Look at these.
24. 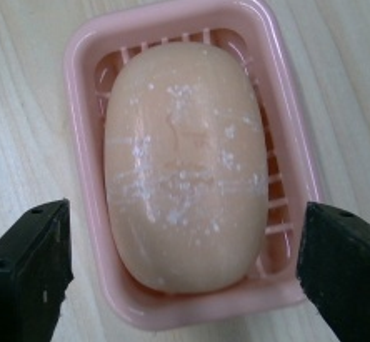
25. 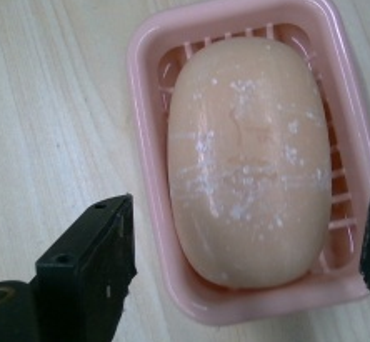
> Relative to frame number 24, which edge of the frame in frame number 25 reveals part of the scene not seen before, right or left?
left
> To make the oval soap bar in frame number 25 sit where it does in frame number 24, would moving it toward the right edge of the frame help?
no
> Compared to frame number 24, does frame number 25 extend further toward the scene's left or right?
left
